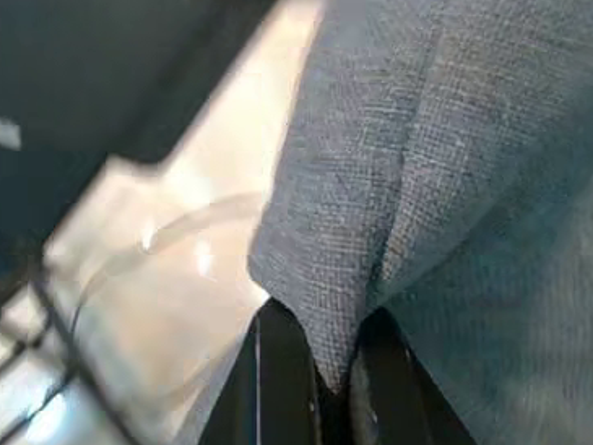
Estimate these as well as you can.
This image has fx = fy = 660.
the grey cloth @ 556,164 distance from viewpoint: 10.6 centimetres
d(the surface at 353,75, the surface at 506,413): 6.1 centimetres
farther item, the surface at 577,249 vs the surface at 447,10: the surface at 577,249
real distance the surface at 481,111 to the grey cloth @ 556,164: 2.2 centimetres
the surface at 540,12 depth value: 9.9 centimetres
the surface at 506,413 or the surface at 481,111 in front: the surface at 481,111
